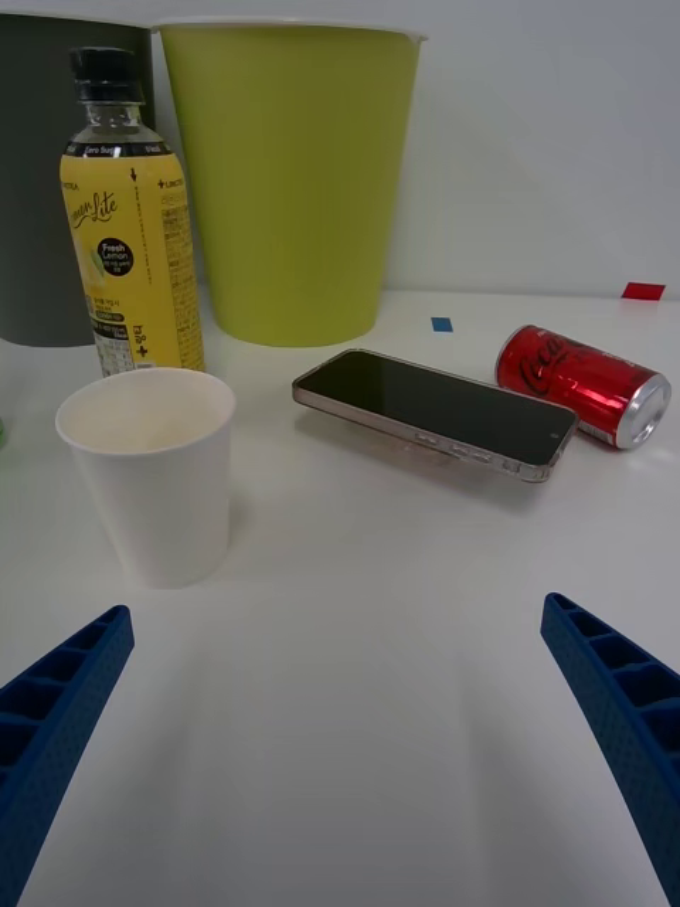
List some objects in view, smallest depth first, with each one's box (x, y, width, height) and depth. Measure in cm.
white paper cup: [55, 368, 180, 220]; 26.9 cm
yellow plastic bottle: [61, 48, 143, 328]; 27.3 cm
black smartphone: [293, 350, 285, 132]; 30.0 cm
red soda can: [496, 325, 176, 124]; 34.2 cm
yellow-green bin: [159, 18, 265, 328]; 38.4 cm
dark gray bin: [0, 14, 154, 332]; 44.1 cm

